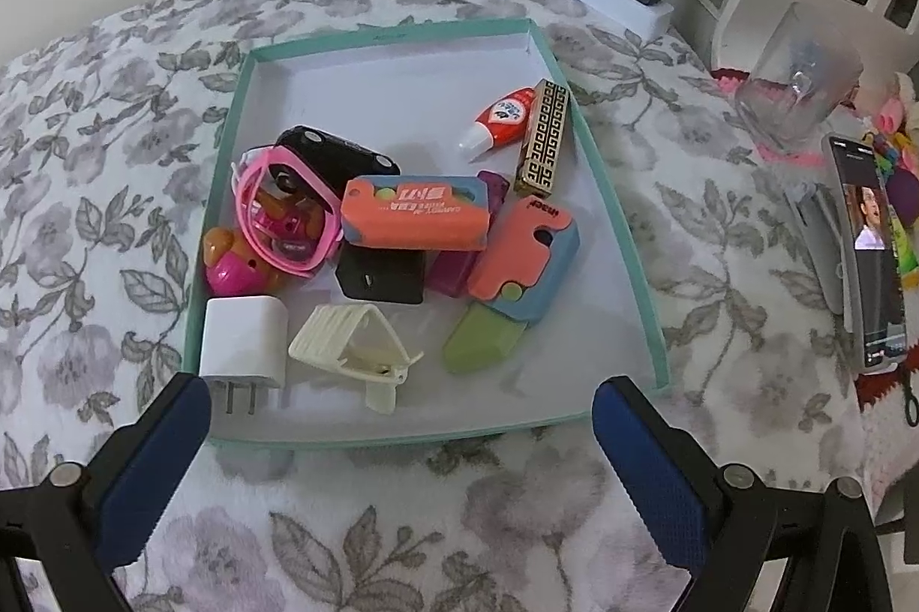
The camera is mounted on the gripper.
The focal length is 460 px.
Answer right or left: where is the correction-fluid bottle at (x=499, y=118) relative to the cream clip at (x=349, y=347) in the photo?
right
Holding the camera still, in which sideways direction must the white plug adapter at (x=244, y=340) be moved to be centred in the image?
right
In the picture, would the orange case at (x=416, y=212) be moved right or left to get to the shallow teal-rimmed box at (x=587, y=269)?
right
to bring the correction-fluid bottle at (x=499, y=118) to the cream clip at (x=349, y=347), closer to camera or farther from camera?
closer
